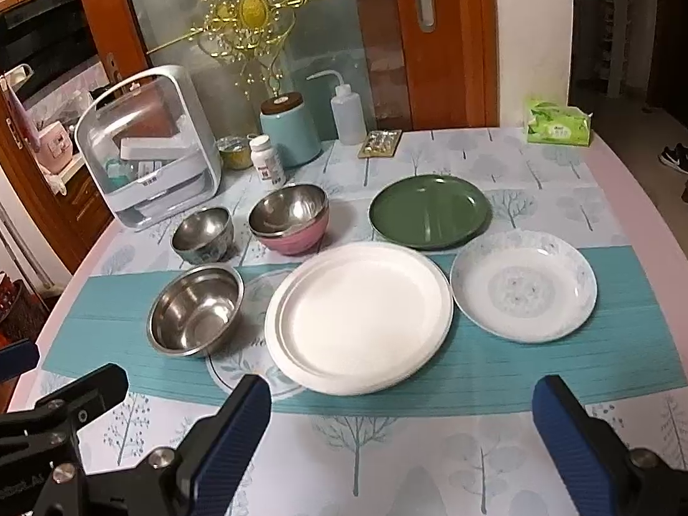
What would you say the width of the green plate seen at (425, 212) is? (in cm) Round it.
About 18cm.

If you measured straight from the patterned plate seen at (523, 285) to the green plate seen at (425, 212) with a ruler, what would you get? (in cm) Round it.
About 20cm.

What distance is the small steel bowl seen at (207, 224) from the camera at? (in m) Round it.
About 0.57m.

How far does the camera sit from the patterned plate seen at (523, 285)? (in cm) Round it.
About 45cm.

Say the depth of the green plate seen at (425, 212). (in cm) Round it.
About 57cm.

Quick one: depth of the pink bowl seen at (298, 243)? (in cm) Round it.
About 51cm.

